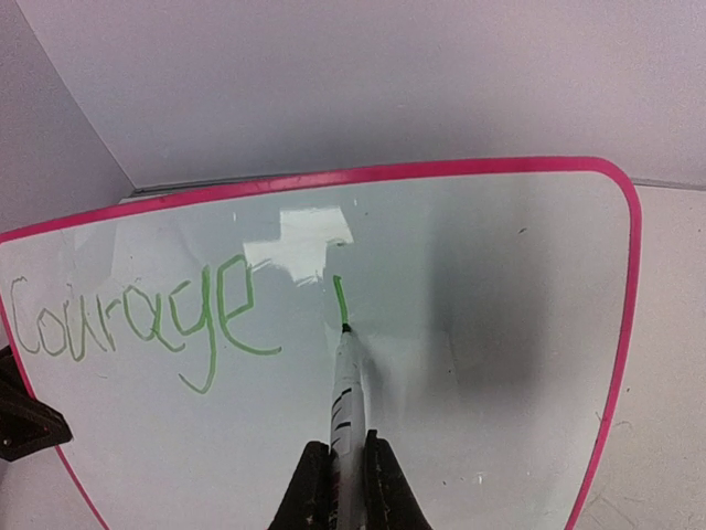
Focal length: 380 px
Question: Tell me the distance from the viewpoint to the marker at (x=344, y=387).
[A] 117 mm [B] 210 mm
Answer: [A]

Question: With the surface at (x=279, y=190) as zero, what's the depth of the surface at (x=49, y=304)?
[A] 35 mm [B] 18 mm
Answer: [A]

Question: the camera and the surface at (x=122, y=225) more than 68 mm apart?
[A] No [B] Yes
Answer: [B]

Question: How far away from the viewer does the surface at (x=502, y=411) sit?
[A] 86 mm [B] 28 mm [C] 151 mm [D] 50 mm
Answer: [C]

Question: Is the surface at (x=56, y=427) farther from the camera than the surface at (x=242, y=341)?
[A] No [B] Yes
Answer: [B]

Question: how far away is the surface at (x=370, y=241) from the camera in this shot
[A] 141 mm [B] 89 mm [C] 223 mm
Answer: [A]

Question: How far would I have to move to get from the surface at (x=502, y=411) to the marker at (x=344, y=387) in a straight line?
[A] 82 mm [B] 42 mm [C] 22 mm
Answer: [A]

